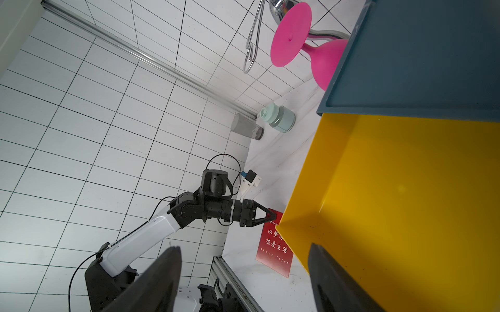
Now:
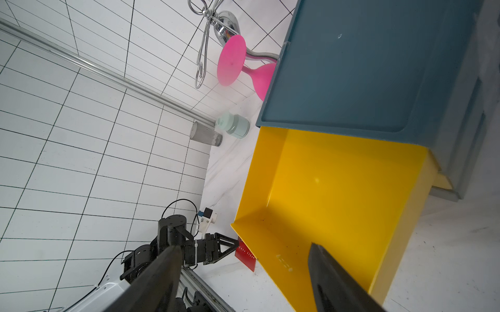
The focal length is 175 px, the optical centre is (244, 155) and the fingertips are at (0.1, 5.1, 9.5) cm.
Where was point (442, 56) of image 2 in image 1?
out of view
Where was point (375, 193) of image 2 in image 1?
out of view
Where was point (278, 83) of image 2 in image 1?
[353, 57]
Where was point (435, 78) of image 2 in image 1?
out of view
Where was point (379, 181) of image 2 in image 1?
out of view
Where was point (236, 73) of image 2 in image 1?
[294, 52]
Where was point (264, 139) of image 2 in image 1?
[325, 129]
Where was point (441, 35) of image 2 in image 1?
out of view
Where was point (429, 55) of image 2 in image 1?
out of view
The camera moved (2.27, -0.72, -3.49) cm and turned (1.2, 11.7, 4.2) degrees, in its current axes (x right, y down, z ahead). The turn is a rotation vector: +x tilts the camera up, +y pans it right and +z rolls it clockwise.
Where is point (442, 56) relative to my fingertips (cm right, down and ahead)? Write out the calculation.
Same point in image 1: out of view, so can't triangulate
Depth ≈ 11.4 cm
Right of the camera ≈ 13.0 cm
Down from the camera ≈ -6.1 cm
Offset = (right, down, depth) - fingertips = (13.0, -6.1, 11.4) - (0.1, 5.1, 9.5) = (12.9, -11.2, 1.9) cm
Would closing now pinch that exact spot? no
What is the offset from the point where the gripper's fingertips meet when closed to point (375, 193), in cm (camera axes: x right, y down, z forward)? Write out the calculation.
Same point in image 1: out of view, so can't triangulate
Depth ≈ 18.2 cm
Right of the camera ≈ 13.7 cm
Down from the camera ≈ 3.7 cm
Offset = (right, down, depth) - fingertips = (13.7, 3.7, 18.2) - (0.1, 5.1, 9.5) = (13.6, -1.4, 8.7) cm
Would closing now pinch that exact spot? no
